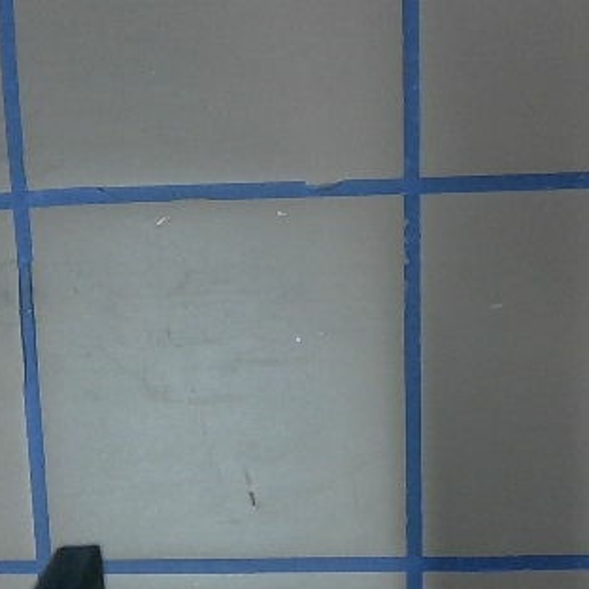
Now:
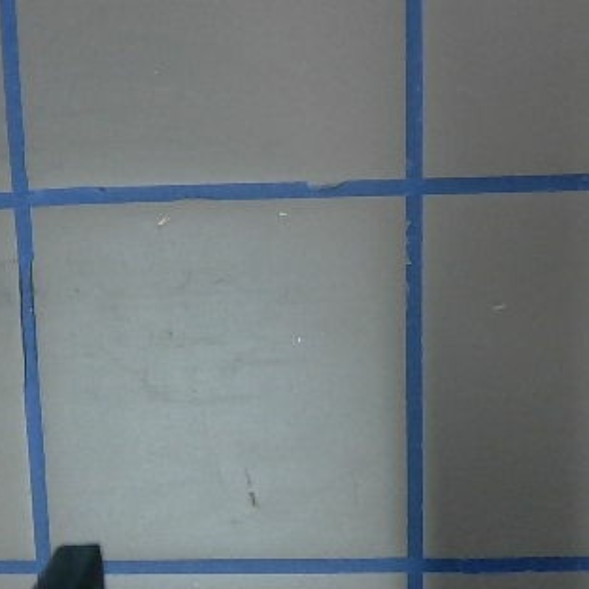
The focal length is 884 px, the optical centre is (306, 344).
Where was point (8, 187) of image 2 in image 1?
[7, 188]
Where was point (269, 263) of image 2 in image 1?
[267, 262]
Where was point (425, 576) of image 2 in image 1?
[425, 575]
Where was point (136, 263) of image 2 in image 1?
[135, 263]
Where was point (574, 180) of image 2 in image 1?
[572, 178]
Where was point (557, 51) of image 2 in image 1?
[555, 50]
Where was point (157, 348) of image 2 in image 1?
[156, 348]
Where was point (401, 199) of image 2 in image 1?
[399, 198]
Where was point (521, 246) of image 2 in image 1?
[520, 244]
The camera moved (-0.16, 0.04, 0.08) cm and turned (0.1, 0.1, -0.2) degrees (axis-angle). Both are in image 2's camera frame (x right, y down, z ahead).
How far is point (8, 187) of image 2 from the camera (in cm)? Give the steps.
Same point in image 1: (7, 188)
Lens distortion: small
Without the rotation = (7, 188) rotated by (-0.1, -0.1, 0.2) degrees = (6, 188)
Parallax in x = 6 - 8 = -2 px, too small to triangulate
Depth ~ 54.0 cm
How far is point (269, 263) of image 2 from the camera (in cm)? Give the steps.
Same point in image 1: (267, 262)
Lens distortion: small
Without the rotation = (267, 262) rotated by (-0.1, -0.1, 0.2) degrees = (266, 263)
Parallax in x = 266 - 269 = -3 px, too small to triangulate
Depth ~ 53.9 cm
